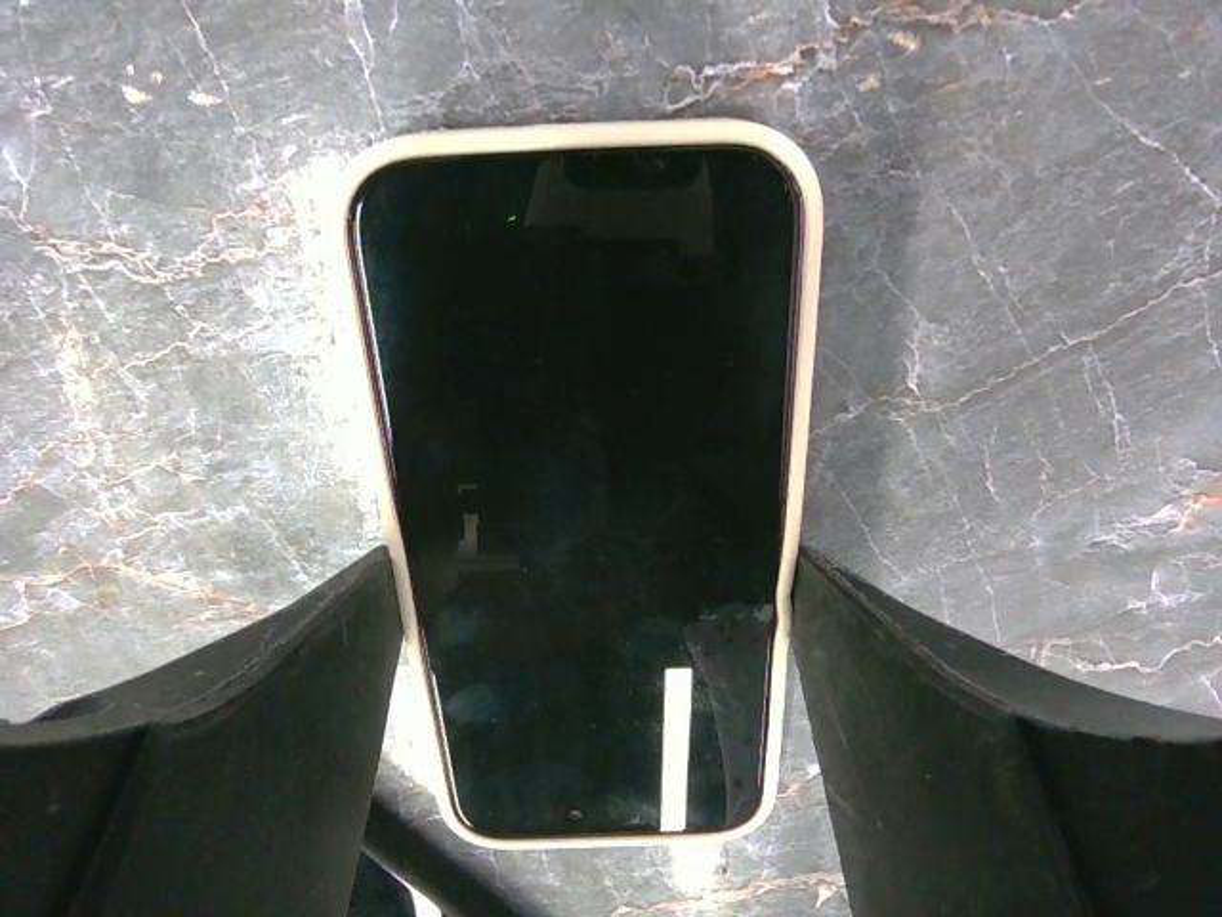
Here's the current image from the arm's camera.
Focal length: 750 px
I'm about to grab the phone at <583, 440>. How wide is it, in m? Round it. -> 0.08
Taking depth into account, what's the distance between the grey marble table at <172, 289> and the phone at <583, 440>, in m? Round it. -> 0.08
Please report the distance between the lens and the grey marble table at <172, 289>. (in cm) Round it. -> 13
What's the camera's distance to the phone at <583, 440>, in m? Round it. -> 0.13
